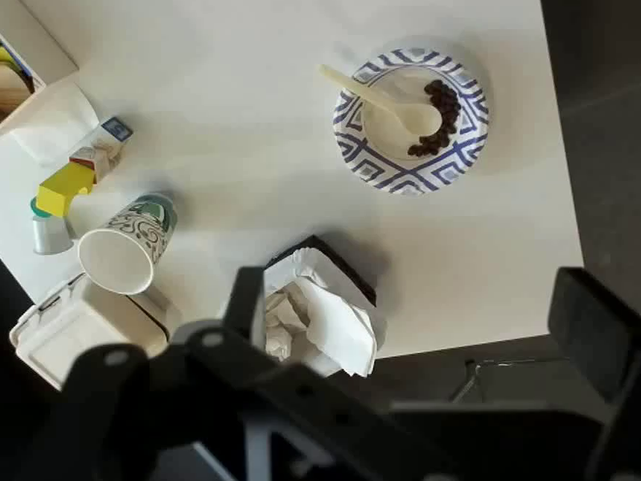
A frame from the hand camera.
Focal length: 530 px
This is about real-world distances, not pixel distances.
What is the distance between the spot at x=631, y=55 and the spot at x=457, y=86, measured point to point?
Approx. 842 millimetres
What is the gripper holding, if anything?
Nothing, it looks empty.
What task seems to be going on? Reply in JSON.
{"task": "clearing used items off a table"}
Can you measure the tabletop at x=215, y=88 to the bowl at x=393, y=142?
Approx. 202 millimetres
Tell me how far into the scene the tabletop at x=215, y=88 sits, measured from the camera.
Approx. 579 millimetres
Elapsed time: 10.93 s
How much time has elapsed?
The elapsed time is 10.93 s.
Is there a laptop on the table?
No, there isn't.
